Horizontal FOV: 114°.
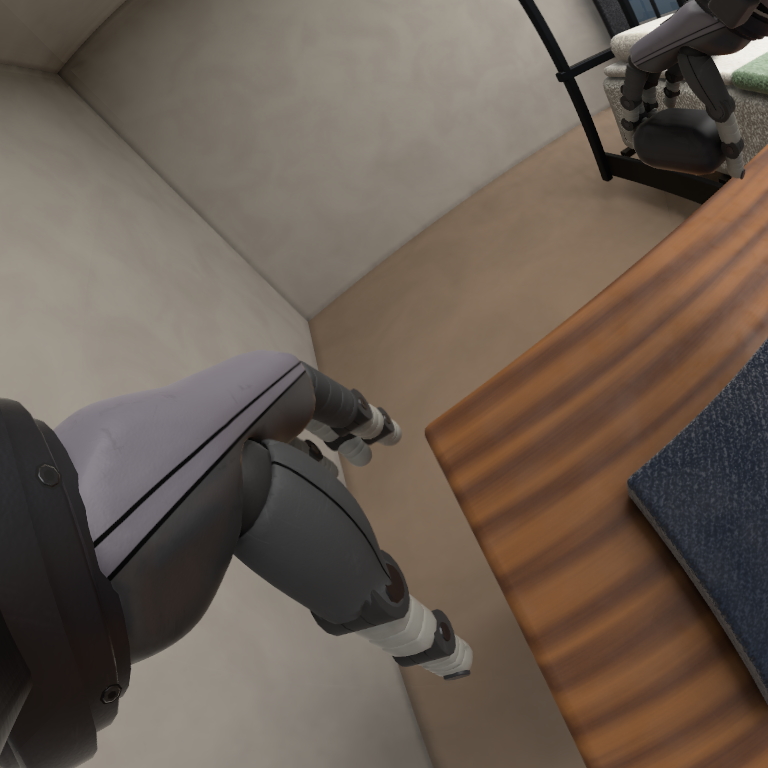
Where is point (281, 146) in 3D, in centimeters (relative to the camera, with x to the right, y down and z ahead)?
(-65.1, -150.8, 206.7)

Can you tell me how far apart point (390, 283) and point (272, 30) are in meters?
1.883

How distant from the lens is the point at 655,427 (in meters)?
0.293

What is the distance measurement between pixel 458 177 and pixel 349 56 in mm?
1161

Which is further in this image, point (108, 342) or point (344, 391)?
point (108, 342)

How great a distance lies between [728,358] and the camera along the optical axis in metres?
0.272

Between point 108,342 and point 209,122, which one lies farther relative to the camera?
point 209,122

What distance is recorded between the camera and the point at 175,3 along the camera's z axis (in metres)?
1.261

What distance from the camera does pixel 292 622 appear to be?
0.810m

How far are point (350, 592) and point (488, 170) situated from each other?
3013 millimetres

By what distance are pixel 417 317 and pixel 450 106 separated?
157.8 cm

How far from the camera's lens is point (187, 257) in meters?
1.644

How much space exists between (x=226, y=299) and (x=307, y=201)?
3.314ft

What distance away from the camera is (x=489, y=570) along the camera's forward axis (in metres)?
1.046

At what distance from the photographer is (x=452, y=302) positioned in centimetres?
193.9

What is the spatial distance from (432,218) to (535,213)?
2.822ft

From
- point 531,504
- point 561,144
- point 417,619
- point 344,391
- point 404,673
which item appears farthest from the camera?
point 561,144

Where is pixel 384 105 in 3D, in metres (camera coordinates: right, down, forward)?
(0.003, -1.816, 2.059)

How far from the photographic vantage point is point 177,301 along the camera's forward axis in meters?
1.330

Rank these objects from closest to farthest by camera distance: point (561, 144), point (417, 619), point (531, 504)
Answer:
point (417, 619) < point (531, 504) < point (561, 144)

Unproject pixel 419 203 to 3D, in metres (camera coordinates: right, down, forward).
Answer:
(0.253, -1.286, 2.532)

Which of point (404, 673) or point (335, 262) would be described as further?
point (335, 262)

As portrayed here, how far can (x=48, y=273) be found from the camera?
74.3 cm
